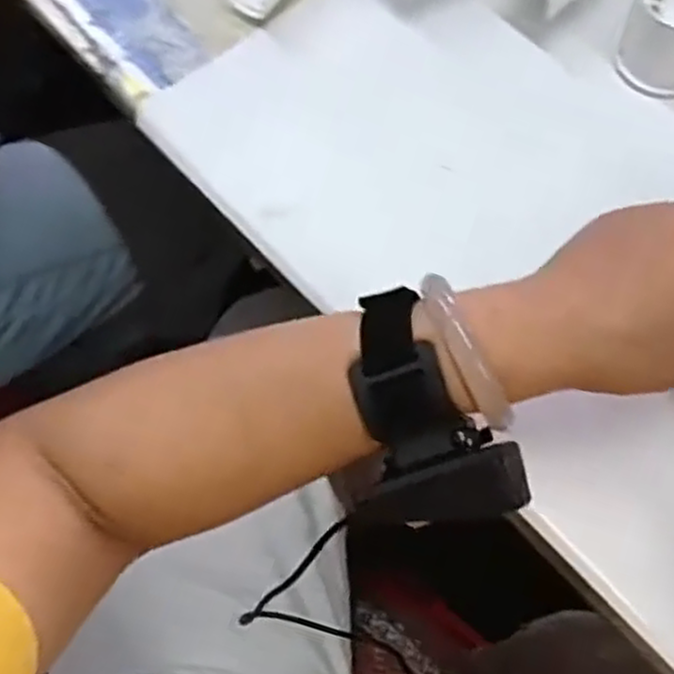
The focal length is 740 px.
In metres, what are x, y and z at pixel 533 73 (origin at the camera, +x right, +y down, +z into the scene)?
(0.120, -0.159, 0.437)

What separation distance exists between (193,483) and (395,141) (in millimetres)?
240

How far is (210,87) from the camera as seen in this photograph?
45.1 cm

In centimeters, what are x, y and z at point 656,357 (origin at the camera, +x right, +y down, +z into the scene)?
(12.1, 0.8, 26.8)

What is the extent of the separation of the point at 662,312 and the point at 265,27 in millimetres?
306

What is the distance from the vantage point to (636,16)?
0.39m

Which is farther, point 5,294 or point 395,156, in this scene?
point 5,294

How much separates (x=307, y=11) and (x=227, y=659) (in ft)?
1.36

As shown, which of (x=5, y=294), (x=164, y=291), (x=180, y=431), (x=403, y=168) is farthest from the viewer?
(x=164, y=291)

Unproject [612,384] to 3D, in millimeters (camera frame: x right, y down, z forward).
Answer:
(107, 19, 276)

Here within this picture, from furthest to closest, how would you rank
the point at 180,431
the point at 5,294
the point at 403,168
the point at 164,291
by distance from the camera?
the point at 164,291 > the point at 5,294 > the point at 403,168 > the point at 180,431

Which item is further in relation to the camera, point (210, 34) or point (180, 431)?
point (210, 34)

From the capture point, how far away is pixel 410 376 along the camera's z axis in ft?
0.93

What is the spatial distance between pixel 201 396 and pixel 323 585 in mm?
302

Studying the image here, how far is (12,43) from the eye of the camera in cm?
85.2

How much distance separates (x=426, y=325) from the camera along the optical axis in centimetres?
28.6

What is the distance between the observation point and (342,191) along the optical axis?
44.1 cm

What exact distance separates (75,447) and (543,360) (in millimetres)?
181

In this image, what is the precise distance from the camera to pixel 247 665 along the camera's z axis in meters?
0.51

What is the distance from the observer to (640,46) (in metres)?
0.40

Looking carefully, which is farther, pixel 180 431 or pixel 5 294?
pixel 5 294

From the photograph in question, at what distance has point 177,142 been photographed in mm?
437

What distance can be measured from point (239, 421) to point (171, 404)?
2.7cm
